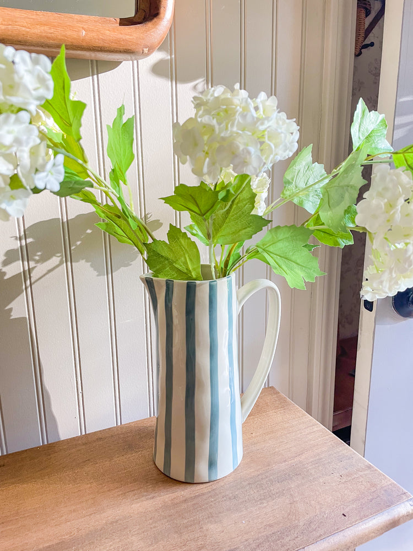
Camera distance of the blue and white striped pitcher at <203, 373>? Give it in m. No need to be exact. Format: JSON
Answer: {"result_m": 0.67}
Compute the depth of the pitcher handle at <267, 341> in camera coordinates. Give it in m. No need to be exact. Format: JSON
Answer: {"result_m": 0.75}
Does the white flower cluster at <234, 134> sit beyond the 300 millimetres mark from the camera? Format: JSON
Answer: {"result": true}
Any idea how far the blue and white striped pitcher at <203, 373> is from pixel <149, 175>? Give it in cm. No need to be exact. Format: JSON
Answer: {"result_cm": 30}
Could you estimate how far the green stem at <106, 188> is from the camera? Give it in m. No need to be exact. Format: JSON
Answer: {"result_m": 0.63}
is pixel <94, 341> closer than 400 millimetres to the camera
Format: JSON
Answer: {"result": false}
